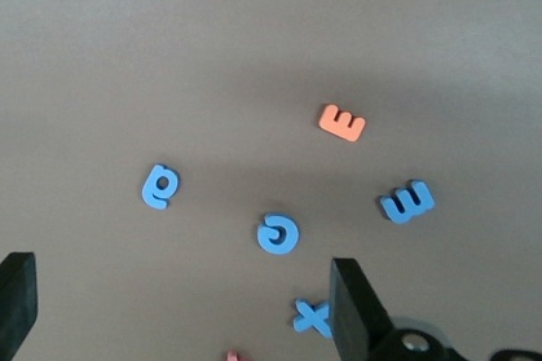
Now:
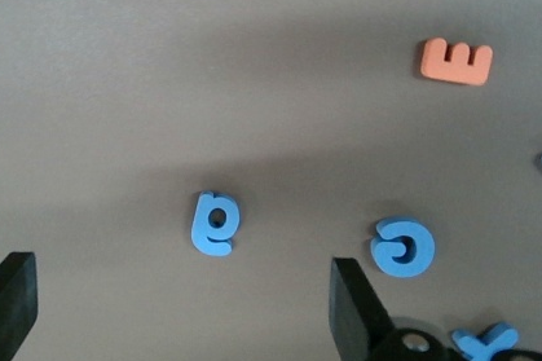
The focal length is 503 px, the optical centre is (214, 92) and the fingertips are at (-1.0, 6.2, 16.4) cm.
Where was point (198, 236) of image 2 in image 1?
[146, 192]
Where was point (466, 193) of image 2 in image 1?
[327, 209]
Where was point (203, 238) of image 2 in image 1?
[149, 194]
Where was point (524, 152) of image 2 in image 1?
[371, 192]
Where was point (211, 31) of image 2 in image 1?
[191, 60]
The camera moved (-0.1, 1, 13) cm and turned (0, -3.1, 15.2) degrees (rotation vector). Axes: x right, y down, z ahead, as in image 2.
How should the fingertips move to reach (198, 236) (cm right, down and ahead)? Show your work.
In image 1: (146, 192)
Lens distortion: small
With the camera's turn undone = (146, 192) rotated by (0, 3.1, -15.2) degrees = (202, 202)
Shift in y = 202 - 236 = -34 px
Pixels from centre = 202 - 92 = 110 px
Depth = (focal length * move down - pixels from centre * move ahead) / shift = (503 * 1 - 110 * 13) / (-34) = (503 - 1430) / (-34) = -927 / (-34) = 27.3 cm
Right of the camera = (x - centre x) * depth / focal length = (198 - 214) * 27.3 / 503 = -0.9 cm
Down from the camera = (y - centre y) * depth / focal length = (236 - 92) * 27.3 / 503 = 7.8 cm
Offset = (right, down, depth) - fingertips = (-0.9, 7.8, 27.3) - (-1.0, 6.2, 16.4) = (0.1, 1.6, 10.9) cm
If I closed now, would that point be between the fingertips? no
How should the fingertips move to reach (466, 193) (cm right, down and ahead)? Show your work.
In image 1: (327, 209)
Lens distortion: small
With the camera's turn undone = (327, 209) rotated by (0, 3.1, -15.2) degrees = (383, 173)
Shift in x = 383 - 466 = -83 px
Pixels from centre = 383 - 214 = 169 px
Depth = (focal length * move right - pixels from centre * move ahead) / shift = (503 * (-0.1) - 169 * 13) / (-83) = (-50.3 - 2197) / (-83) = -2247.3 / (-83) = 27.1 cm
Right of the camera = (x - centre x) * depth / focal length = (466 - 214) * 27.1 / 503 = 13.6 cm
Down from the camera = (y - centre y) * depth / focal length = (193 - 92) * 27.1 / 503 = 5.4 cm
Offset = (right, down, depth) - fingertips = (13.6, 5.4, 27.1) - (-1.0, 6.2, 16.4) = (14.6, -0.8, 10.7) cm
If I closed now, would that point be between the fingertips? no
